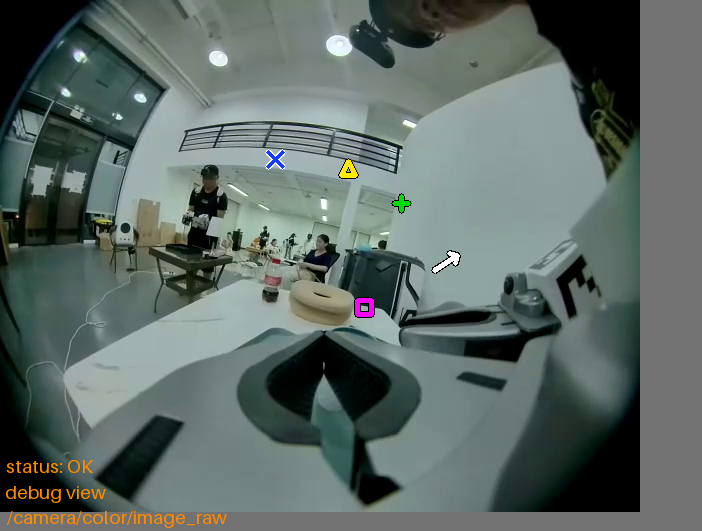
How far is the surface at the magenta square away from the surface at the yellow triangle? Roughly 9.4 ft.
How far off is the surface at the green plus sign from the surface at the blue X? The distance is about 8.8 ft.
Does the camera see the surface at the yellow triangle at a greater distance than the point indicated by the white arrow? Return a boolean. True
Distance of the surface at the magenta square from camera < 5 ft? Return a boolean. True
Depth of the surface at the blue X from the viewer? Its depth is about 9.2 ft.
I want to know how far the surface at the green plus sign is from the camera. It's about 8.2 ft away.
